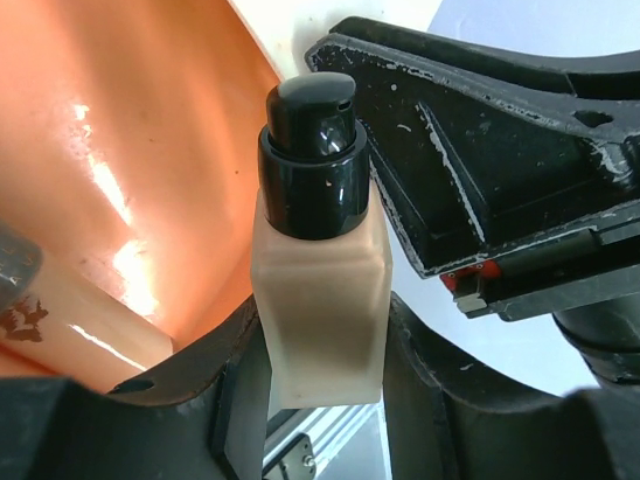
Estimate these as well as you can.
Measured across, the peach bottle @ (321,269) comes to 30mm.
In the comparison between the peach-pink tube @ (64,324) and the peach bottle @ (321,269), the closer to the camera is the peach bottle.
